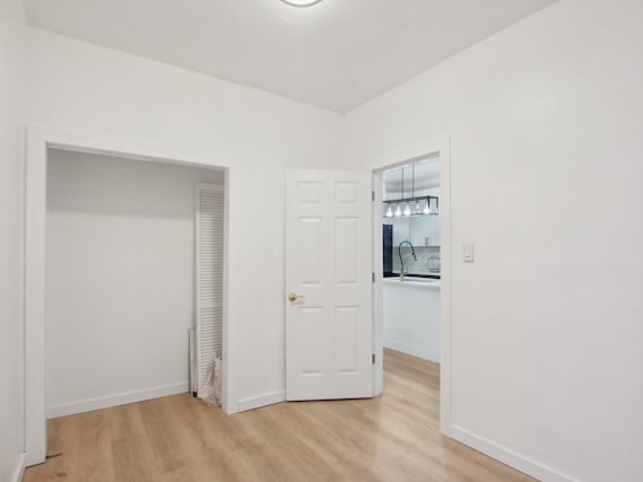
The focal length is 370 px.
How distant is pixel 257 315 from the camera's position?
3.31 m

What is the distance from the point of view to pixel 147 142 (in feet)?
9.29

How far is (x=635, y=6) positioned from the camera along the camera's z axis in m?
1.80

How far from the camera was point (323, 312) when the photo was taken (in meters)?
3.42

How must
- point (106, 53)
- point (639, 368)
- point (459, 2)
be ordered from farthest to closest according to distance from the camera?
point (106, 53)
point (459, 2)
point (639, 368)

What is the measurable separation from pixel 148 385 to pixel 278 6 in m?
3.28

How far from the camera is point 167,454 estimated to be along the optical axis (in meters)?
2.50

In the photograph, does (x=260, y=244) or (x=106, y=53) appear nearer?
(x=106, y=53)

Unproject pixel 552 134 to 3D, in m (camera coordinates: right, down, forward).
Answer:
(1.34, -0.62, 2.12)

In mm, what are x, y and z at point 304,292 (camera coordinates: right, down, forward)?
(-150, 472, 3400)

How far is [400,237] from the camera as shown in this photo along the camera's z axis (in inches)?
277

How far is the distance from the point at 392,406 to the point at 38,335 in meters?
2.66

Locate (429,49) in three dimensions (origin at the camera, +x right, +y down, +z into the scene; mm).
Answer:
(782, -1380, 2653)

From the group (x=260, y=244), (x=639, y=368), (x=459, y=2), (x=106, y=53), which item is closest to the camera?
(x=639, y=368)

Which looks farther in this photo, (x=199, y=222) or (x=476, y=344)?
(x=199, y=222)

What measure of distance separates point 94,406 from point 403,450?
2.56 metres

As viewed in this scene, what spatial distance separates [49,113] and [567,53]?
320 centimetres

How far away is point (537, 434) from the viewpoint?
215 cm

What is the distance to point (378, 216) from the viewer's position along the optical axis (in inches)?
140

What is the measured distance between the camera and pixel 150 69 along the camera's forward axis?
9.41 feet

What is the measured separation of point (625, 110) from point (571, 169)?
14.3 inches

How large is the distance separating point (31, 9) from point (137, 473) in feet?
9.41
